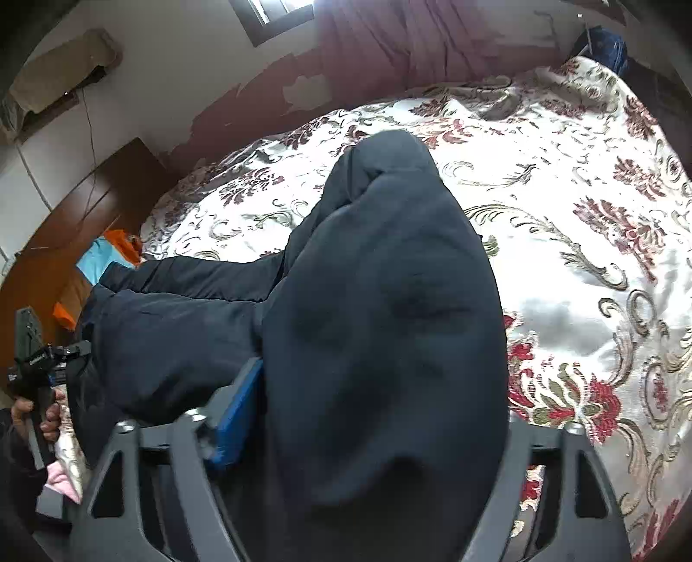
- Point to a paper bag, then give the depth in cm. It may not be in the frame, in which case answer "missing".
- missing
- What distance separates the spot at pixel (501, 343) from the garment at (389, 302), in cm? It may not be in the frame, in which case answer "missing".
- Approximately 3.7 cm.
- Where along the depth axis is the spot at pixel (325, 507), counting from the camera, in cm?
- Approximately 6.1 cm.
